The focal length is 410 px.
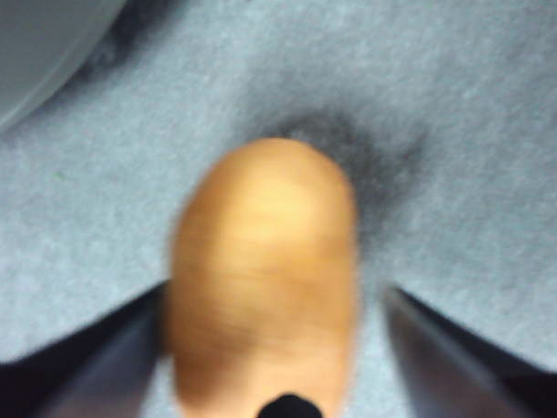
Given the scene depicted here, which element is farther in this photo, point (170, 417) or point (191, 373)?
point (170, 417)

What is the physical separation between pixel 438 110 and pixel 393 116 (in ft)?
0.048

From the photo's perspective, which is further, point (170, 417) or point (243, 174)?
point (170, 417)

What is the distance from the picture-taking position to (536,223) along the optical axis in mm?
141

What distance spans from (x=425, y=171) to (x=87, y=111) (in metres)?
0.124

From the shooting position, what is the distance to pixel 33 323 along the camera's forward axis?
6.85 inches

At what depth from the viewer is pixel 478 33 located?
0.433ft

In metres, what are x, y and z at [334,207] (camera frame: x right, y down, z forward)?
(0.014, 0.000, 0.104)

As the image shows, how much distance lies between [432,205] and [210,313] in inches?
3.48

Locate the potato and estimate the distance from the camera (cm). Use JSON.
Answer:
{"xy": [263, 276], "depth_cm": 9.5}

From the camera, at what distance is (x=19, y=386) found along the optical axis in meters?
0.061

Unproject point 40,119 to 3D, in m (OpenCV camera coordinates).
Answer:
(-0.090, -0.034, 0.157)

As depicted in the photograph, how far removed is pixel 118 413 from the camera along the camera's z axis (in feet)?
0.306

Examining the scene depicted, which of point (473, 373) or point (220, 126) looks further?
point (220, 126)

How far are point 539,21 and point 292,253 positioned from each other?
0.365ft

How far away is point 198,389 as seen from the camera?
10.0cm

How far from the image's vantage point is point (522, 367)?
8.3cm

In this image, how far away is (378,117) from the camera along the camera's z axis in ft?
0.461
